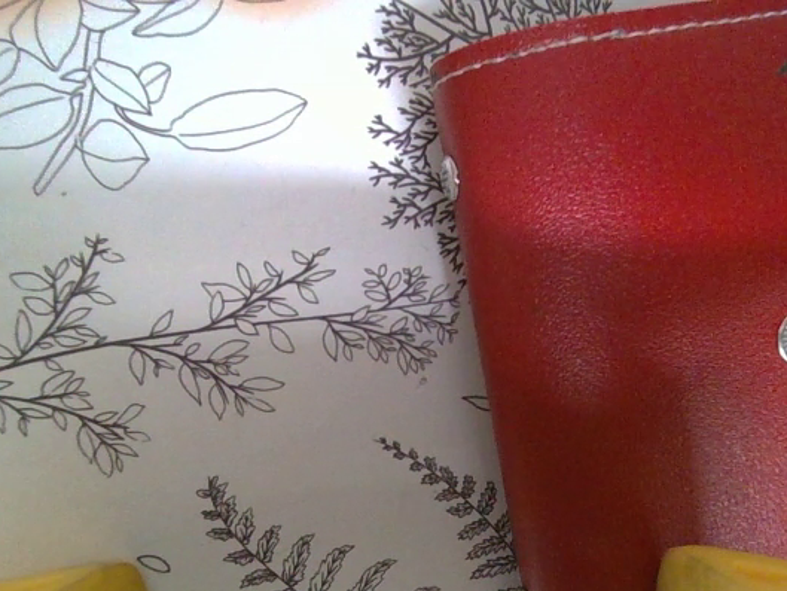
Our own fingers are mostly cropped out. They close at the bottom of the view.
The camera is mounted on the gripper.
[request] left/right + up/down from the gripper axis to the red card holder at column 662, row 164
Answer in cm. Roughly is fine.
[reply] right: 4 cm, up: 6 cm
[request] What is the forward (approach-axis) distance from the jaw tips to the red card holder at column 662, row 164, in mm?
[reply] 17 mm
